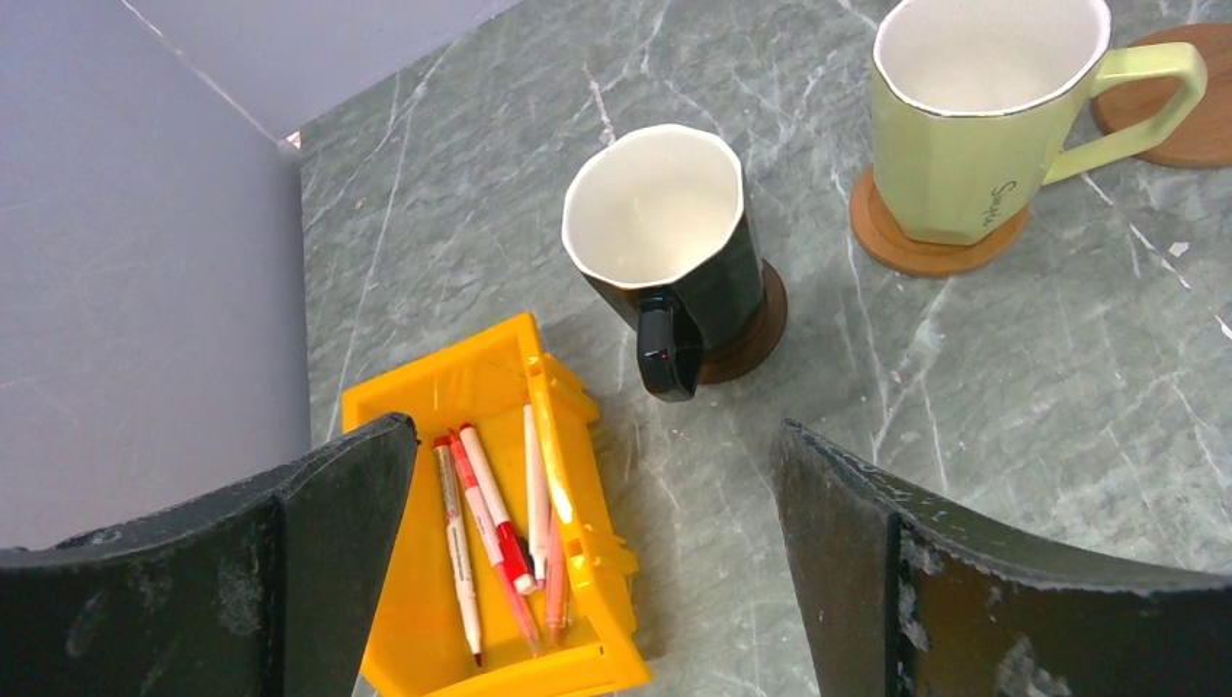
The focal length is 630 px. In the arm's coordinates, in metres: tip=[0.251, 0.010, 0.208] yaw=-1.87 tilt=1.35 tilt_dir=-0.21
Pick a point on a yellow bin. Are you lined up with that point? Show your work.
Yellow bin: pixel (472, 384)
Going straight down, the gripper lands at: (737, 548)
Offset right in the picture: about -0.135 m
Offset up in the picture: about 0.088 m
Picture right, in the arm's axes = (cos(yaw), sin(yaw)) = (cos(-1.87), sin(-1.87)) = (-0.295, -0.956)
Picture up, in the arm's axes = (-sin(yaw), cos(yaw)) = (0.956, -0.295)
Move = offset right * picture right + offset up * picture up = -0.135 * (-0.295, -0.956) + 0.088 * (0.956, -0.295) = (0.124, 0.103) m
New position = tip + move = (0.251, 0.010) + (0.124, 0.103) = (0.375, 0.113) m
Distance to move = sqrt(0.124^2 + 0.103^2) = 0.161 m
Lined up (within 0.02 m)? 0.161 >= 0.02, so no
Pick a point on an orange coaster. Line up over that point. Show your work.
Orange coaster: pixel (926, 260)
Going straight down, the gripper lands at: (737, 548)
Offset right in the picture: about 0.113 m
Offset up in the picture: about 0.143 m
Picture right, in the arm's axes = (cos(yaw), sin(yaw)) = (cos(-1.87), sin(-1.87)) = (-0.295, -0.956)
Picture up, in the arm's axes = (-sin(yaw), cos(yaw)) = (0.956, -0.295)
Move = offset right * picture right + offset up * picture up = 0.113 * (-0.295, -0.956) + 0.143 * (0.956, -0.295) = (0.103, -0.150) m
New position = tip + move = (0.251, 0.010) + (0.103, -0.150) = (0.354, -0.140) m
Distance to move = sqrt(0.103^2 + (-0.150)^2) = 0.182 m
Already lined up (within 0.02 m)? 0.182 >= 0.02, so no
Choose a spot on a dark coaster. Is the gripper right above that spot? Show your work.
Dark coaster: pixel (737, 356)
Going straight down, the gripper lands at: (737, 548)
Offset right in the picture: about 0.009 m
Offset up in the picture: about 0.098 m
Picture right, in the arm's axes = (cos(yaw), sin(yaw)) = (cos(-1.87), sin(-1.87)) = (-0.295, -0.956)
Picture up, in the arm's axes = (-sin(yaw), cos(yaw)) = (0.956, -0.295)
Move = offset right * picture right + offset up * picture up = 0.009 * (-0.295, -0.956) + 0.098 * (0.956, -0.295) = (0.091, -0.038) m
New position = tip + move = (0.251, 0.010) + (0.091, -0.038) = (0.342, -0.028) m
Distance to move = sqrt(0.091^2 + (-0.038)^2) = 0.099 m
Lined up (within 0.02 m)? 0.099 >= 0.02, so no
